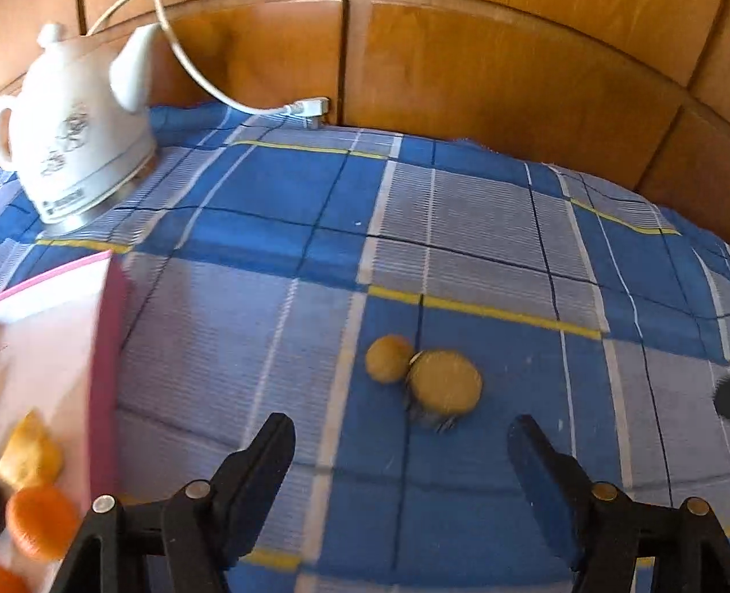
In this picture, how far from the camera is point 664,500?
1: 25.4 cm
2: 18.0 cm
3: 35.9 cm
4: 12.8 cm
Answer: 4: 12.8 cm
How far is the small rounded fruit at 386,359 located from point 330,199?
1: 14.6 cm
2: 8.5 cm
Answer: 1: 14.6 cm
Which one's nearer, point 330,199 or the small rounded fruit at 386,359?
1: the small rounded fruit at 386,359
2: point 330,199
Answer: 1: the small rounded fruit at 386,359
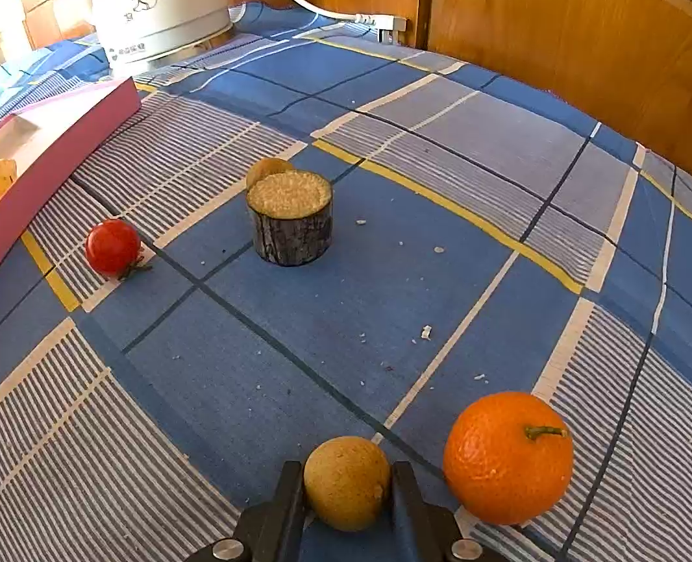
In this picture, how far from the camera is the red cherry tomato at 113,247?
1: 15.1 cm
2: 10.5 cm
3: 21.6 cm
4: 7.4 cm
Answer: 1: 15.1 cm
How far is the small tan round fruit at 346,483 located from the red cherry tomato at 113,247?
1: 29.3 cm
2: 13.5 cm
3: 63.6 cm
4: 6.2 cm
Answer: 2: 13.5 cm
Which one's nearer, point 646,154 or the small tan round fruit at 346,483?
1: the small tan round fruit at 346,483
2: point 646,154
Answer: 1: the small tan round fruit at 346,483
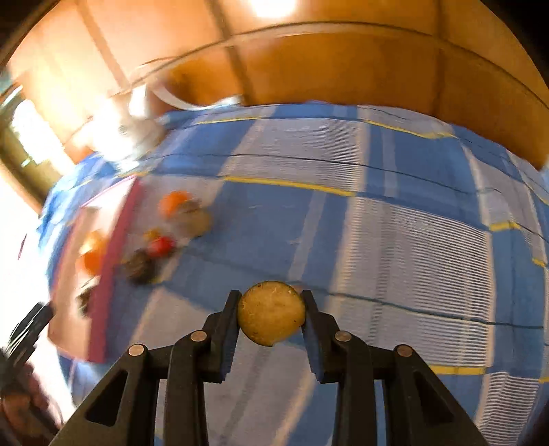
In this picture, how far from the camera is the round yellow-brown fruit at 271,314?
1: 40.6 cm
2: 4.6 cm
3: 9.6 cm
4: 19.7 cm
Answer: 3: 9.6 cm
How far is point 325,335 located from point 268,354?
1: 9.0 cm
2: 3.9 cm
3: 2.6 cm
4: 5.9 cm
Answer: 1: 9.0 cm
Which one's nearer, point 325,335 or point 430,224?
1: point 430,224
2: point 325,335
Answer: 2: point 325,335
